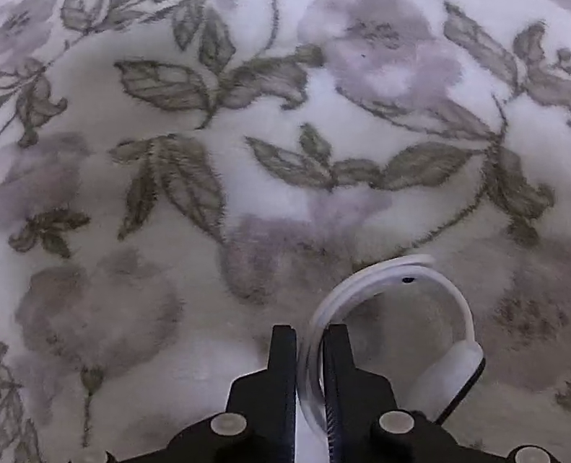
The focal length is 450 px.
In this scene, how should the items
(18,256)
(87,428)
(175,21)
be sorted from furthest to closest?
(175,21)
(18,256)
(87,428)

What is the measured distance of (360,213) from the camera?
151 millimetres

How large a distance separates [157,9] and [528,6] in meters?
0.190

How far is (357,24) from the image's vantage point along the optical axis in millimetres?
179

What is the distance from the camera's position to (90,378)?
0.137 m

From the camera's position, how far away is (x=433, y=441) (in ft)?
0.228

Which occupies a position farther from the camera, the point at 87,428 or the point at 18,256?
the point at 18,256

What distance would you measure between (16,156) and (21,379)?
0.097 m

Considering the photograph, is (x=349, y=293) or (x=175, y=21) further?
(x=175, y=21)

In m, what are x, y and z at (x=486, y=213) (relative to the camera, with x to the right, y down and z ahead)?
(0.072, -0.006, 0.148)

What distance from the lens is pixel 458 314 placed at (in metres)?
0.134

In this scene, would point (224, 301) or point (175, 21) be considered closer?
point (224, 301)

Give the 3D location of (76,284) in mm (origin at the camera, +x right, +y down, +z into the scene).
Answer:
(-77, 20, 149)

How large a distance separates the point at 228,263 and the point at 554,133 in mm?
141

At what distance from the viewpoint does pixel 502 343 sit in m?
0.132

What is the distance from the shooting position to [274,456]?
0.236ft

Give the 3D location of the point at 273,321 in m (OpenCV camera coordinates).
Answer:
(-0.004, 0.029, 0.141)

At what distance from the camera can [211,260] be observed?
0.149 meters

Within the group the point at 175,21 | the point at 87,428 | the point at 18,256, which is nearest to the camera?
the point at 87,428

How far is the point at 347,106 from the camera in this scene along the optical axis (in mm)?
166

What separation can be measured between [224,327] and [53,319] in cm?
6.6

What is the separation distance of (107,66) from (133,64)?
1.4 cm

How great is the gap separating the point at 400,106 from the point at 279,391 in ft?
0.398
